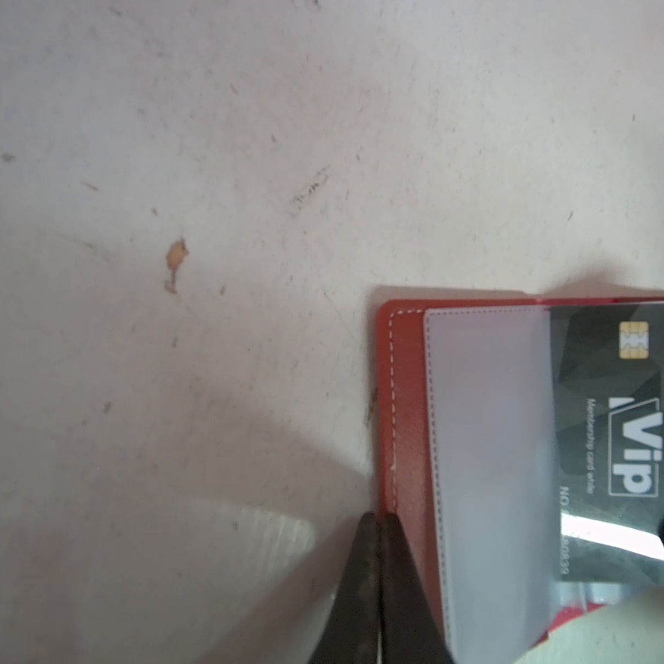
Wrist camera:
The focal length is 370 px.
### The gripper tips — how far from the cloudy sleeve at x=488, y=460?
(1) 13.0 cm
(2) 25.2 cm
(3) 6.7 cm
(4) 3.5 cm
4

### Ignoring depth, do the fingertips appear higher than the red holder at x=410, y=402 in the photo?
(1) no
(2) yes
1

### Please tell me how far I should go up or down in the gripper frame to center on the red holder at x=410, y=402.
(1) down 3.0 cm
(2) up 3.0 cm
2

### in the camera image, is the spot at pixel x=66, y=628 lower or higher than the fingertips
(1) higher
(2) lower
2

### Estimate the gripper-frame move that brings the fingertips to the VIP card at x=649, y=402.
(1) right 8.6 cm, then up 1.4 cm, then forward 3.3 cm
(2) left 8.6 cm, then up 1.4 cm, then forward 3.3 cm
1

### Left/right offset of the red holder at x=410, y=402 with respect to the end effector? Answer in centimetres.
Right 0.8 cm

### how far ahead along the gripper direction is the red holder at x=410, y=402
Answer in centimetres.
1.2 cm

